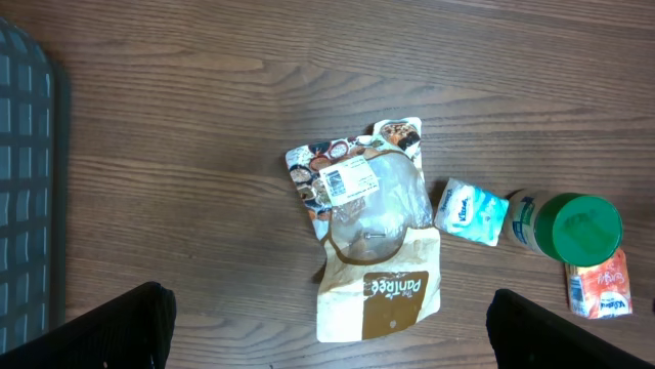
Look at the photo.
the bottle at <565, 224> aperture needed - 6 centimetres
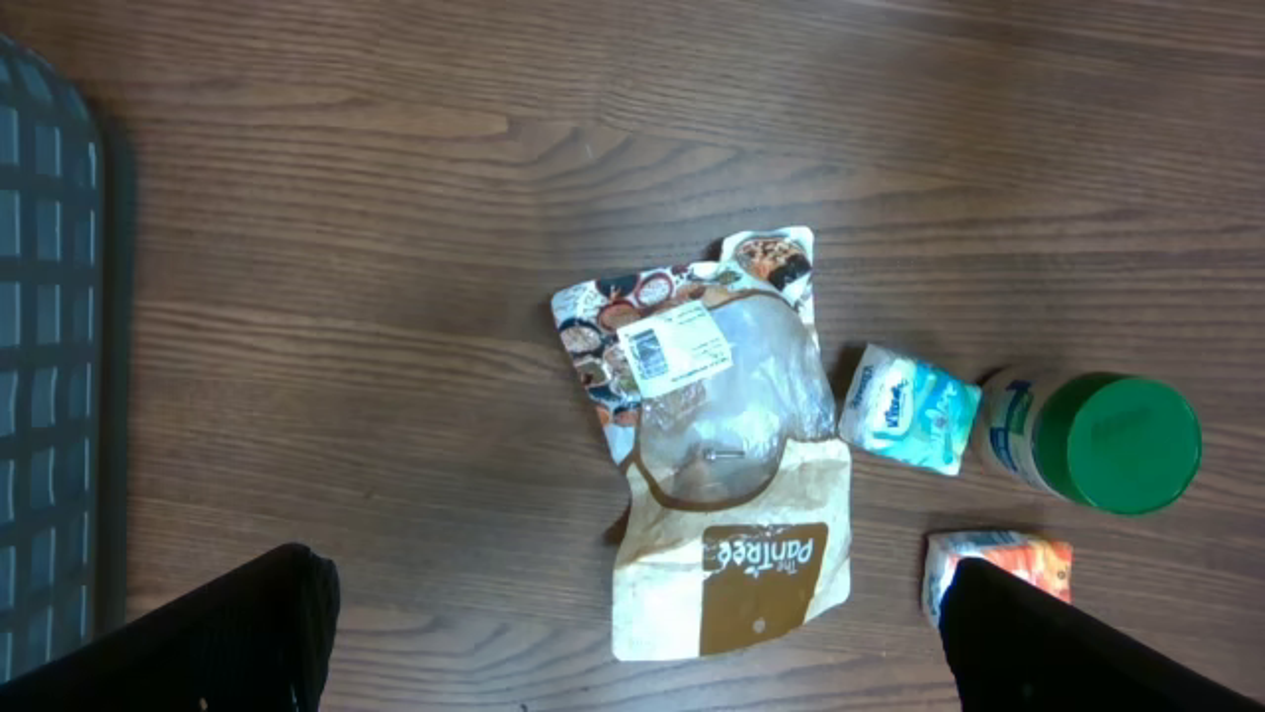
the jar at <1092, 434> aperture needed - 6 centimetres
